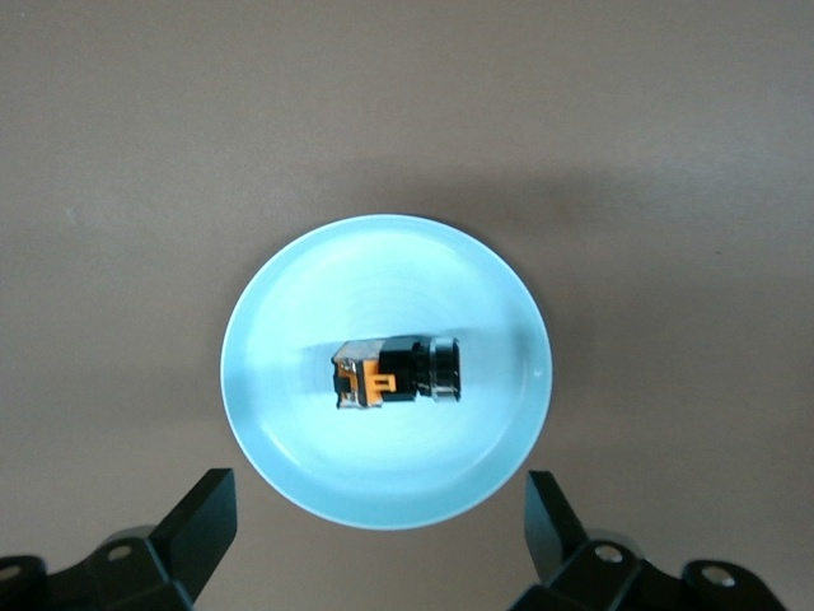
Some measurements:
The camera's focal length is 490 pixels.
<question>Set the gripper width for the blue plate: how wide is it in cm?</question>
<answer>18.5 cm</answer>
<question>How far into the scene is the blue plate, counting from the camera in cm?</question>
<answer>30.3 cm</answer>
